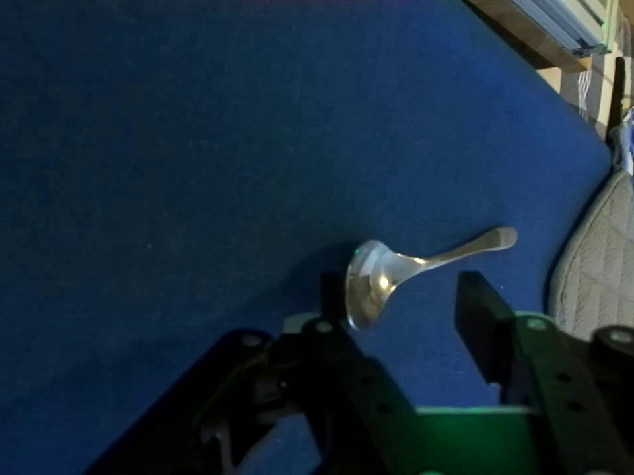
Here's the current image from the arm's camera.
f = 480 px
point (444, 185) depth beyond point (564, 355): 13.1 cm
